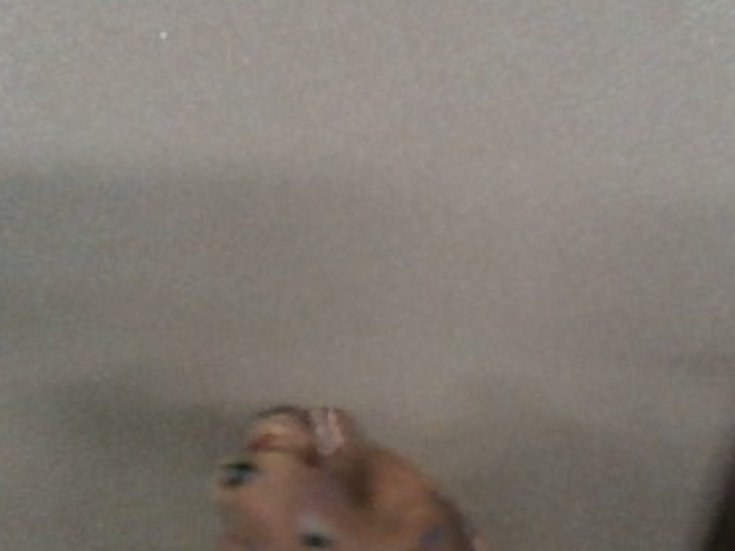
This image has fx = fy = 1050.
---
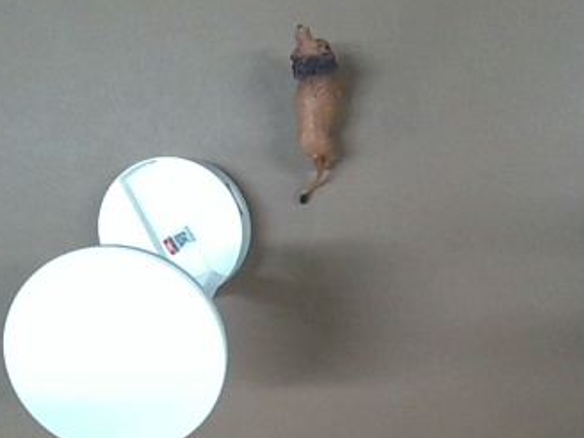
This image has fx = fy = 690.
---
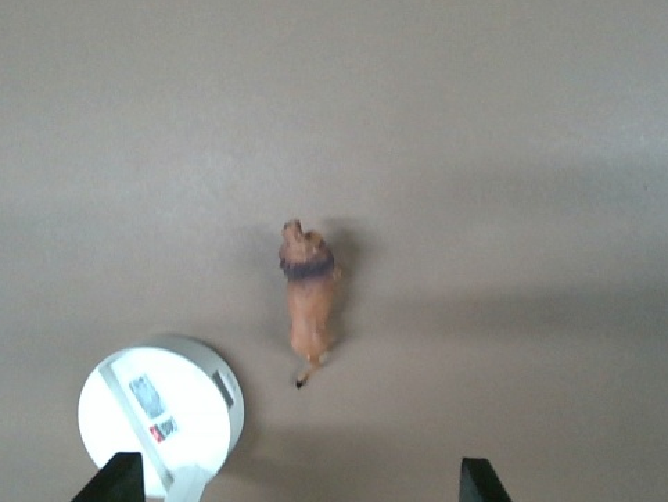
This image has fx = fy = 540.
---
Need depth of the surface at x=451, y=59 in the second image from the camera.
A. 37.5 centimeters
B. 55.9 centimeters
B
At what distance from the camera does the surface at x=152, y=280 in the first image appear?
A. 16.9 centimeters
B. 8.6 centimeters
A
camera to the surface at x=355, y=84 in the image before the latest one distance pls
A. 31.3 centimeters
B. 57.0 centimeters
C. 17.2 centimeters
B
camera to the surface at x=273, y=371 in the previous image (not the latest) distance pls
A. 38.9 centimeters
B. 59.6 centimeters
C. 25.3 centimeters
B
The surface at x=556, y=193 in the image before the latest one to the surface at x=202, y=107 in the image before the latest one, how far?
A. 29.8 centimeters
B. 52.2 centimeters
A
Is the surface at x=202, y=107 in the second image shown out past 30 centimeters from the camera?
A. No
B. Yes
B
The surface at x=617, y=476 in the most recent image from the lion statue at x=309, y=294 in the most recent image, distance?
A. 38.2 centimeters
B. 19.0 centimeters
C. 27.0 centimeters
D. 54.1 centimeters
C
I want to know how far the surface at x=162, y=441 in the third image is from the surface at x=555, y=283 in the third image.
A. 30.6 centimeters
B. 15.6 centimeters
A
